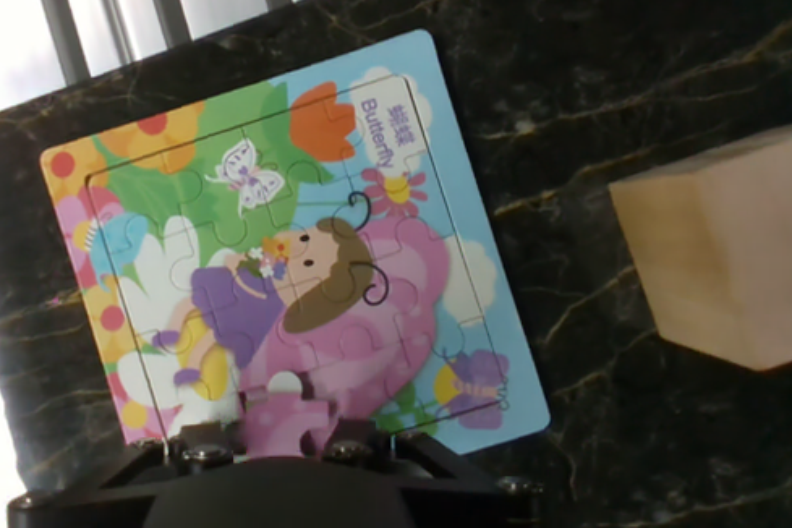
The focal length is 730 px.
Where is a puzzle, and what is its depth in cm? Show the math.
Pixel: (272, 217)
Edge pixels: (99, 350), (488, 227)
Span in the image = sqrt((488 - 99)^2 + (350 - 227)^2) = 408 px
Physical span: about 14.8 cm
Depth = focal length * physical span / span in the image = 730 * 14.8 / 408 = 26.5 cm
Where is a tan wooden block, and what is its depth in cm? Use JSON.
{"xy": [711, 209], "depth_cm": 20.4}
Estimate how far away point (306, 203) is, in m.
0.263
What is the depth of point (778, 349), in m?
0.201
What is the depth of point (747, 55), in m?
0.261
